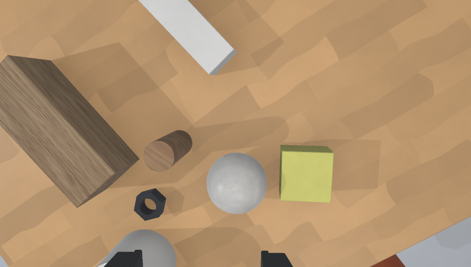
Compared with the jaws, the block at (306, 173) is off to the right.
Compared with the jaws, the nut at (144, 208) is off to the left.
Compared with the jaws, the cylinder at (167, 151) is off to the left.
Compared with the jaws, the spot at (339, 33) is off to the right.
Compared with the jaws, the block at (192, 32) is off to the left.
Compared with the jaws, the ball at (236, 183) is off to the right.
